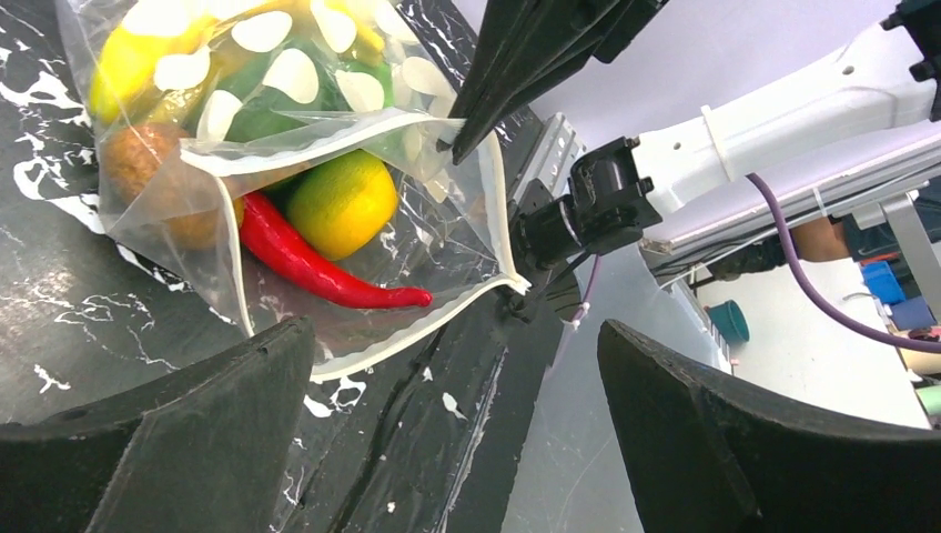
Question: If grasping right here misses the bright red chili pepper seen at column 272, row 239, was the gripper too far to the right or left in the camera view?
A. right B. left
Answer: A.

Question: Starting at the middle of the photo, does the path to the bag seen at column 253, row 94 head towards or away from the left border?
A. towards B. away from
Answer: A.

